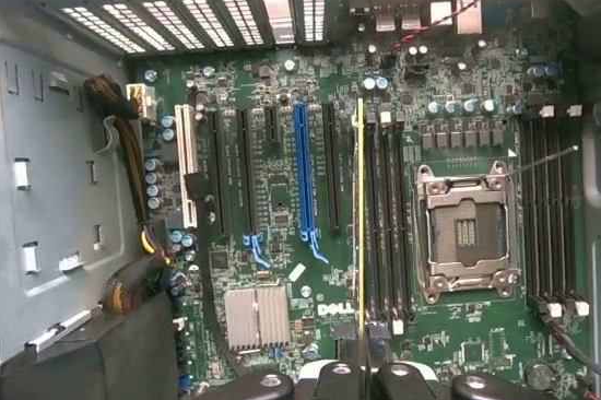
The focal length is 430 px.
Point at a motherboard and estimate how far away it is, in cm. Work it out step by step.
Pixel: (472, 212)
Edge pixels: (167, 231), (580, 202)
Apparent size = √((580 - 167)² + (231 - 202)²) = 414 px
Physical size ≈ 30.6 cm
Distance = focal length · physical size / apparent size = 430 · 30.6 / 414 = 31.8 cm
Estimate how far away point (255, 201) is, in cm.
30.6
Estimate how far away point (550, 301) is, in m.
0.309
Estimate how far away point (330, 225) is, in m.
0.310
